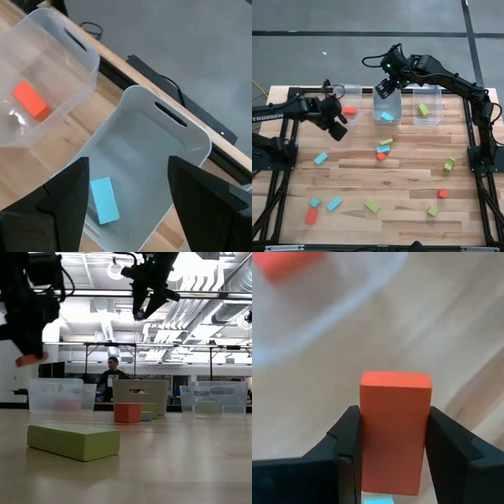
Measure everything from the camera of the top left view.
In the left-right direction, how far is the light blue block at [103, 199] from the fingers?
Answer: left 2.0 centimetres
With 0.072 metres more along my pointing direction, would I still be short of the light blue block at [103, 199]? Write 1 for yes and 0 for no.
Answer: 1
